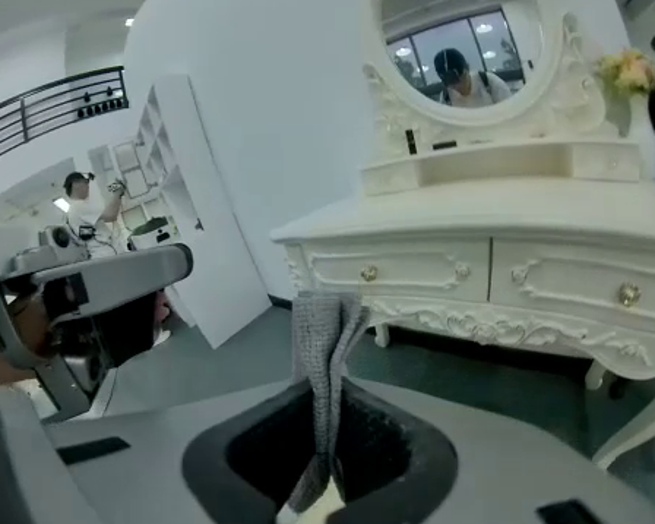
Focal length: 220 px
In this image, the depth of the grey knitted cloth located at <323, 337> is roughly 99mm.
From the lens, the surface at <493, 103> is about 434mm away.
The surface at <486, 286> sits 307mm from the camera.
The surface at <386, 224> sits 345mm from the camera.
